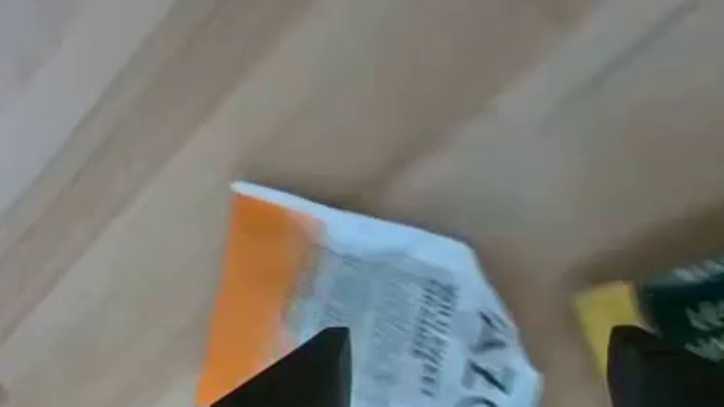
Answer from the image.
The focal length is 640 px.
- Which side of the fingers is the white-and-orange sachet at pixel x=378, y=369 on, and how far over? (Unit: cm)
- 2.2 cm left
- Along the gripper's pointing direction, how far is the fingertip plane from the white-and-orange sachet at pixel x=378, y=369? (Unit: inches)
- about 1.1 in
